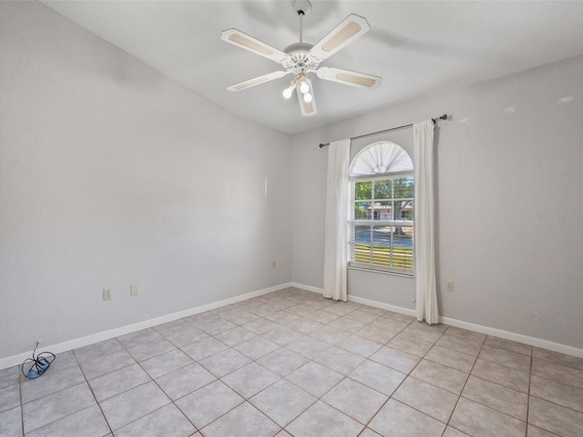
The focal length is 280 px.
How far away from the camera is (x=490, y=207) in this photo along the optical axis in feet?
10.0

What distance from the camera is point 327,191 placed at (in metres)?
4.37

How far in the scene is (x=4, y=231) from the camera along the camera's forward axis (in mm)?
2357

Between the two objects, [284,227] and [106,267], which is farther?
[284,227]

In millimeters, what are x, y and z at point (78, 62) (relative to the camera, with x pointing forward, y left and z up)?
(2733, 2133, 1565)

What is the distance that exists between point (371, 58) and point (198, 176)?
2.49 m

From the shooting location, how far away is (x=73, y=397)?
197cm

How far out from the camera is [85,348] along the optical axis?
2.69 meters

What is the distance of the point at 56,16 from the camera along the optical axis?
8.57 ft

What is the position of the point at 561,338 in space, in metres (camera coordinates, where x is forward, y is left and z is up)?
(2.68, -2.58, -1.14)

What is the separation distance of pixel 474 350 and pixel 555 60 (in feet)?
9.50

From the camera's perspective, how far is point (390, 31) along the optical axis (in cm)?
242

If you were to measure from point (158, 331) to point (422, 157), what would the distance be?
3.74 m

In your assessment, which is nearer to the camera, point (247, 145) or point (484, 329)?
point (484, 329)

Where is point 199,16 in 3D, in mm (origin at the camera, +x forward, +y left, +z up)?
(2493, 835, 1828)

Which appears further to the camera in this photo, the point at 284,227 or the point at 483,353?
the point at 284,227

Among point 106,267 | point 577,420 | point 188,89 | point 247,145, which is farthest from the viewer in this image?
point 247,145

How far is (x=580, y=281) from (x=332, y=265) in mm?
2670

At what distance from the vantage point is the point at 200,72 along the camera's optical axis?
3.27 m

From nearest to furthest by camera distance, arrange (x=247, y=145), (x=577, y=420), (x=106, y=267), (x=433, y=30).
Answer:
1. (x=577, y=420)
2. (x=433, y=30)
3. (x=106, y=267)
4. (x=247, y=145)

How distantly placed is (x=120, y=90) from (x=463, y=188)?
4.02 metres

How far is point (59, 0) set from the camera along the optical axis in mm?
2460

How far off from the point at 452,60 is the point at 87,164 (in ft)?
12.5
